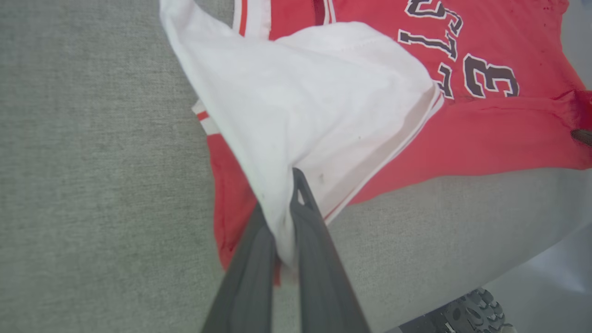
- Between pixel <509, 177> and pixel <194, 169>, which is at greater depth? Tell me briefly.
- My answer is pixel <509, 177>.
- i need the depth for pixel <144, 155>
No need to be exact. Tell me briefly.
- That's 12 cm.
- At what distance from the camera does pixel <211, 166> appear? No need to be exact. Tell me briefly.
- Depth: 13 cm.
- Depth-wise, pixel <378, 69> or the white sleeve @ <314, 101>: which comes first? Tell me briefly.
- The white sleeve @ <314, 101> is closer to the camera.
